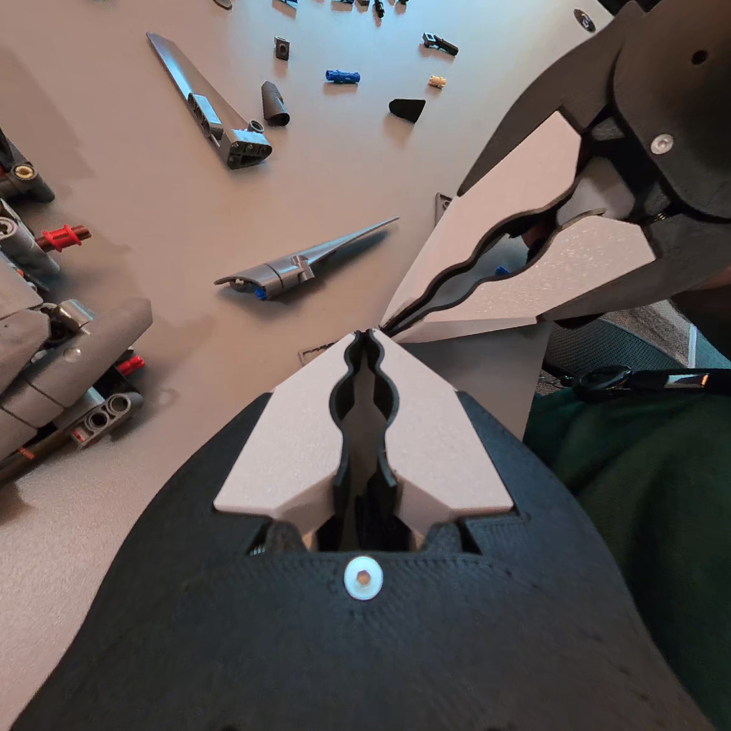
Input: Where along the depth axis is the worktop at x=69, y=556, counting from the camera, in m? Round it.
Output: Estimated at 0.10 m.
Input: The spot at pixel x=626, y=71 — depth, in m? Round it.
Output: The depth is 0.10 m.
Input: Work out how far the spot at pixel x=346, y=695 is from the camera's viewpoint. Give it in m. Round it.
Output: 0.04 m, roughly.
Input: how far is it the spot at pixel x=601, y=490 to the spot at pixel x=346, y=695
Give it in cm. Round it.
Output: I'd say 15 cm.
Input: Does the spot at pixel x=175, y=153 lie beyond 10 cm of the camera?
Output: yes
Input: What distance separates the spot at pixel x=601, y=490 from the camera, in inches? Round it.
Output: I'd say 6 in.
